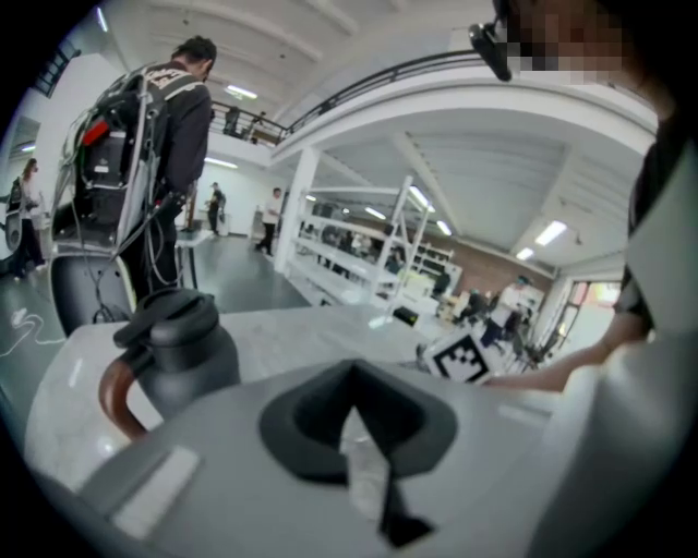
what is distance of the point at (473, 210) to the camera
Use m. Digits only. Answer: 3.23
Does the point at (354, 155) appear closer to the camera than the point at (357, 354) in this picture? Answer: no
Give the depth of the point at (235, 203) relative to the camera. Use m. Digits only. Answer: 4.39
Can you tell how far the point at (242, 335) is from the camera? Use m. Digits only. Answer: 0.39
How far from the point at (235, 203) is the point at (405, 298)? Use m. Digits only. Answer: 5.69
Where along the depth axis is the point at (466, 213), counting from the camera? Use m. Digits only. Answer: 3.55
